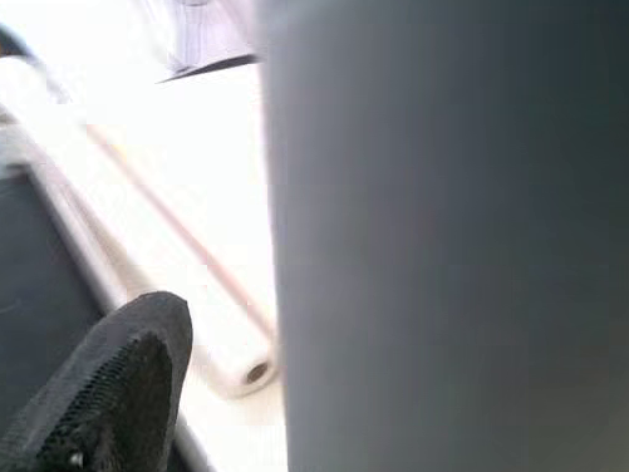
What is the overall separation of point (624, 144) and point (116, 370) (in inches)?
4.35

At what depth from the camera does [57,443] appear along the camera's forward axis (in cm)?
5.9

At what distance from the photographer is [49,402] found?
0.07 m

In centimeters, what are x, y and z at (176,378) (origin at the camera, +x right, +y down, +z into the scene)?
(-2.3, 2.4, 8.3)

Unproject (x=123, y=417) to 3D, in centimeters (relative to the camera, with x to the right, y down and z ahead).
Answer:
(-2.6, 2.5, 6.7)

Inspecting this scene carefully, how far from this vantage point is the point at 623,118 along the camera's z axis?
11.3cm

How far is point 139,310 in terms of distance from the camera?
8.8 cm

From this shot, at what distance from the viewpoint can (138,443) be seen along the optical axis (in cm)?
6.9

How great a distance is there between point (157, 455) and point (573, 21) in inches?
4.85

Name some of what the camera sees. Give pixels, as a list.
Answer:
- leg (476, 246)

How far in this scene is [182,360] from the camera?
0.286ft

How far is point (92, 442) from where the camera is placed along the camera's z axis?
61mm

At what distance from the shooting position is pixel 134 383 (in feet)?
0.23
